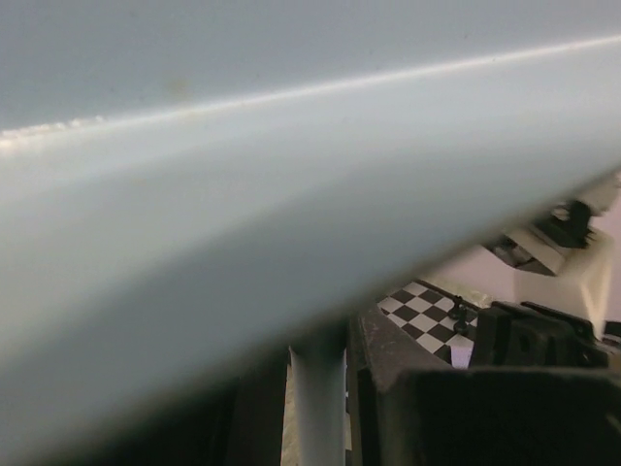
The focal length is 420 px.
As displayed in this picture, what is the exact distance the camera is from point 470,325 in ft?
2.158

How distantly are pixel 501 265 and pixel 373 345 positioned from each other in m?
0.769

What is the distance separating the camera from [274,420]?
10.5cm

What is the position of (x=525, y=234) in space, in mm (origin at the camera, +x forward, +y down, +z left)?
(190, 1, -101)

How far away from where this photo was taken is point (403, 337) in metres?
0.090

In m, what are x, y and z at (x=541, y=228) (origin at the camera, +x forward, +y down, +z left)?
(0.184, -0.002, -0.106)

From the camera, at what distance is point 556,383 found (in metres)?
0.032

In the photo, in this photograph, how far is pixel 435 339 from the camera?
0.636m

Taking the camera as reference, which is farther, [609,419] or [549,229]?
[549,229]

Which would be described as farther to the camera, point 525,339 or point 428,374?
point 525,339

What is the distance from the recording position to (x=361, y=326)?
9.8 centimetres

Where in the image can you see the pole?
[317,409]

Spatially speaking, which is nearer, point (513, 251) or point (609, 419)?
point (609, 419)

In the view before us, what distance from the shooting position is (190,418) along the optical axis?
2.09 inches

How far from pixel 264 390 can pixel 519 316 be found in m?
0.155

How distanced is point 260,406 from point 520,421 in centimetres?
6.6

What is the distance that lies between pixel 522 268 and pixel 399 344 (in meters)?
0.147

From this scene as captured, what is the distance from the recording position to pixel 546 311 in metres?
0.196
